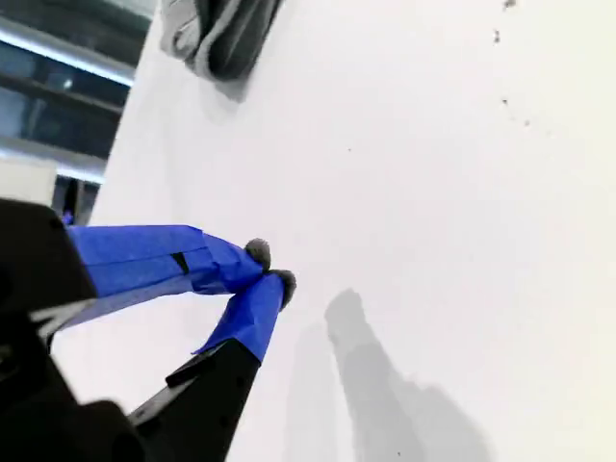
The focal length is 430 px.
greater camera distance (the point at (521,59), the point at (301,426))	The point at (301,426)
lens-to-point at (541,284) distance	10.4 cm
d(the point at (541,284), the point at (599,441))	3.4 cm
